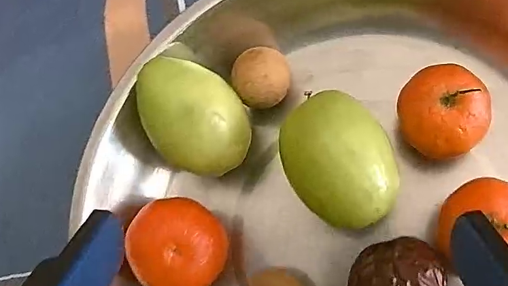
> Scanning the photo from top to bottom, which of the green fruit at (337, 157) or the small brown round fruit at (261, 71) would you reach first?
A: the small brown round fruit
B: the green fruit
A
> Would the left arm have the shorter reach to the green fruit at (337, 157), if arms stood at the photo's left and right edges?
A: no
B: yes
A
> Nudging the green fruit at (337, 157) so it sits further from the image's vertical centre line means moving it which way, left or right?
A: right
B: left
A
